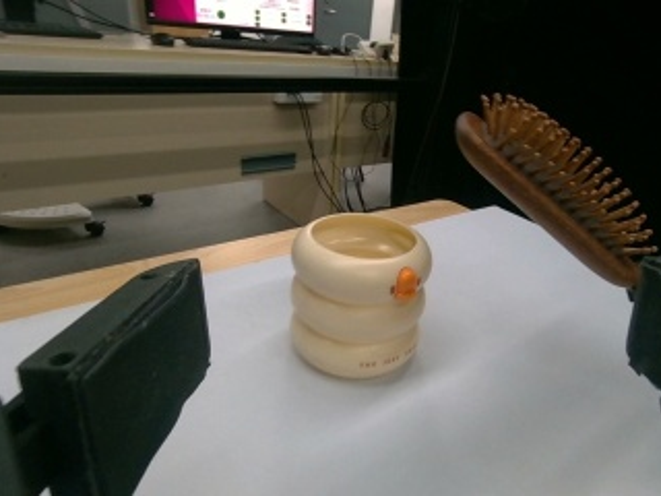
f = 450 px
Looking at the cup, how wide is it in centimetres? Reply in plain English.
To fit around the cup, the fingers should spread 9.6 cm.
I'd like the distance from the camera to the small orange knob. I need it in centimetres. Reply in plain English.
The depth at the small orange knob is 29.6 cm.
